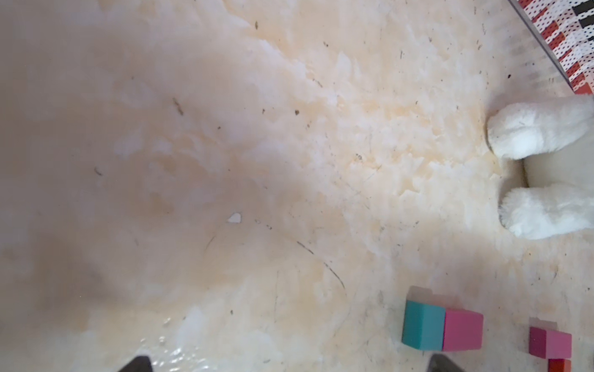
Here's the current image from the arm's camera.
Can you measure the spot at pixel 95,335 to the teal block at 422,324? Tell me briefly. I'd say 0.198 m.
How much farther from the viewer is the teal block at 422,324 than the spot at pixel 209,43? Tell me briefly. It's 0.053 m deeper.
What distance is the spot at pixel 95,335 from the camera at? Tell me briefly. Looks like 0.107 m.
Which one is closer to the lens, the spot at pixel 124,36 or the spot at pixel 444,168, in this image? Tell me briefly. It looks like the spot at pixel 124,36 is nearer.
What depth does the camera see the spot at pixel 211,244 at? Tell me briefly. Estimated at 0.138 m.
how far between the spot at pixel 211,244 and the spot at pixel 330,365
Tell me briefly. Roughly 0.105 m in a straight line.
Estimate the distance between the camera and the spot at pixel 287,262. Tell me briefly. 0.160 m or so.
